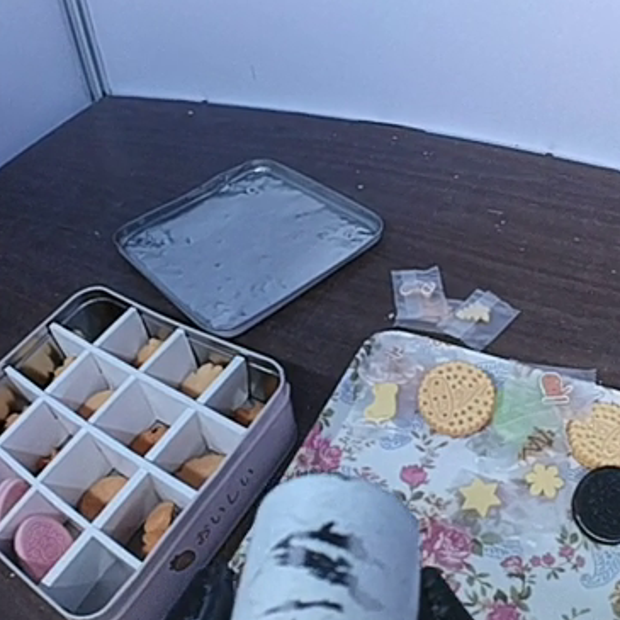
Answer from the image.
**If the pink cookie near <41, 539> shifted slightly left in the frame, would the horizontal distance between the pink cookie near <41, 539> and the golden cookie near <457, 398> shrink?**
no

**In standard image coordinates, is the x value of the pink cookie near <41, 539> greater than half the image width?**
no

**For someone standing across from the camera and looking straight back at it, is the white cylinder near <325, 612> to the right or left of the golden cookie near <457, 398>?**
right

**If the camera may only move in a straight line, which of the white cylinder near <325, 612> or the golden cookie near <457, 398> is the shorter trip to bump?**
the white cylinder

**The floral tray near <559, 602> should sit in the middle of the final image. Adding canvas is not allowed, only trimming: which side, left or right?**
left

